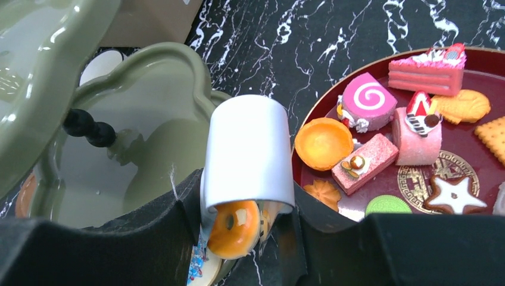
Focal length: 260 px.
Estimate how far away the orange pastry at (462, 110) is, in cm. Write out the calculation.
True span ≈ 3.1 cm
Opposite edges: (458, 92), (465, 121)
Apparent span = √((465 - 458)² + (121 - 92)²) = 30 px
Distance = focal length × true span / apparent span = 260 × 3.1 / 30 = 26.9 cm
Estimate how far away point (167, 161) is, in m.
0.229
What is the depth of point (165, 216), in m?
0.081
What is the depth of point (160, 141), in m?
0.240
